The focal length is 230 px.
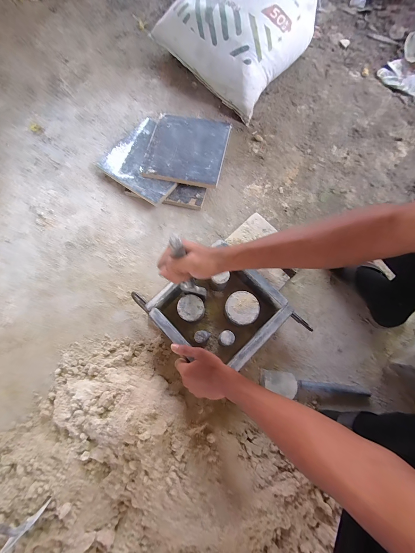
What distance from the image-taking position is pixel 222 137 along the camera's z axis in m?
0.73

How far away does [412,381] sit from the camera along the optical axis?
21.21 inches

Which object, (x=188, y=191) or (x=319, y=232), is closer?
(x=319, y=232)

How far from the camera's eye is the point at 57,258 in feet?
2.19

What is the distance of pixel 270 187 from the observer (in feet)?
2.39

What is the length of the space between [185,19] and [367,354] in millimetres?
1080

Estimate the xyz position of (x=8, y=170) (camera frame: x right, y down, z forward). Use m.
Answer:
(-0.644, -0.344, 0.751)

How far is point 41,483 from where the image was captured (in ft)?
1.54

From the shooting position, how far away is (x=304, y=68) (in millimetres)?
845

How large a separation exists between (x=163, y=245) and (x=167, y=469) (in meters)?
0.53

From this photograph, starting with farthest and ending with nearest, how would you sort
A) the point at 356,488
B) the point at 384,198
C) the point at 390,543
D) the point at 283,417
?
the point at 384,198 > the point at 283,417 > the point at 356,488 > the point at 390,543

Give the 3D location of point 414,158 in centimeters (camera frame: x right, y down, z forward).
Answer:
(67.6, -38.4, 75.7)

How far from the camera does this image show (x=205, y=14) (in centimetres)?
65.7

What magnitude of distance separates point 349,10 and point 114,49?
38.33 inches

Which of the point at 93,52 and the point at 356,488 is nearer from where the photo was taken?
the point at 356,488

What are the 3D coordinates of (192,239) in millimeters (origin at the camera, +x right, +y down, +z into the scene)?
(-45, -111, 689)

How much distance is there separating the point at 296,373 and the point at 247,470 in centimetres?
23.7

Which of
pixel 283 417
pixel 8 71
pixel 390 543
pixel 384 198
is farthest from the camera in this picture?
pixel 8 71

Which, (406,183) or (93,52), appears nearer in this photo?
(406,183)

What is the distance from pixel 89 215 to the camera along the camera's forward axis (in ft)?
2.30

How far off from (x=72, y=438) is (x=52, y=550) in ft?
0.65

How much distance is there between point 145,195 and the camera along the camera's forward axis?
0.69 metres

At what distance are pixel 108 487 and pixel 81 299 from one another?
43.0 centimetres
